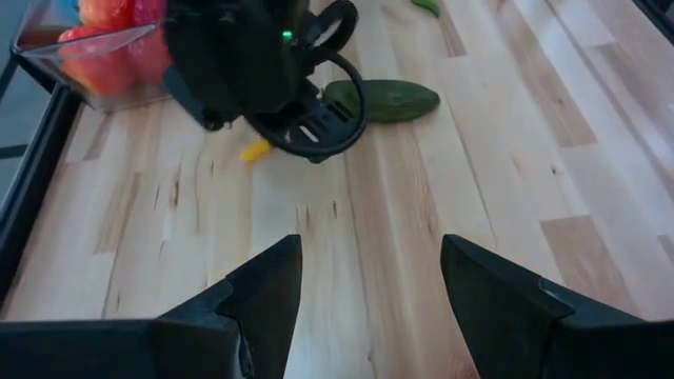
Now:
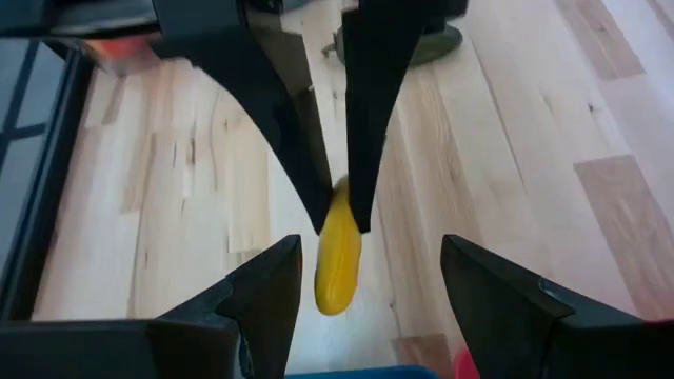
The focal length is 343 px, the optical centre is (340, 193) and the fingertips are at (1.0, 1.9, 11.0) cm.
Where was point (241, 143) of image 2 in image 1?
[225, 187]
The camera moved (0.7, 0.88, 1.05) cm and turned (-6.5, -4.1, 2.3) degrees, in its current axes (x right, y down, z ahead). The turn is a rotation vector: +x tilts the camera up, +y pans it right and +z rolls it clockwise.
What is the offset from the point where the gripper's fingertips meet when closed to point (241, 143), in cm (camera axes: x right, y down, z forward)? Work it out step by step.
Match in image 1: (225, 187)
Lens distortion: small
With the camera's turn undone = (225, 187) rotated by (6.5, 4.1, -2.3) degrees = (250, 152)
Shift in x = 250 - 241 = 9 px, too small to triangulate
Estimated depth ≈ 34.3 cm
Right of the camera = (x - centre x) * depth / focal length = (241 - 340) * 34.3 / 343 = -9.9 cm
Down from the camera = (y - centre y) * depth / focal length = (143 - 193) * 34.3 / 343 = -5.0 cm
From the fingertips = (right, down, depth) - fingertips = (-9.9, -5.0, 34.3) - (1.0, 1.9, 11.0) = (-10.9, -6.9, 23.3) cm
Would closing now pinch that exact spot? no
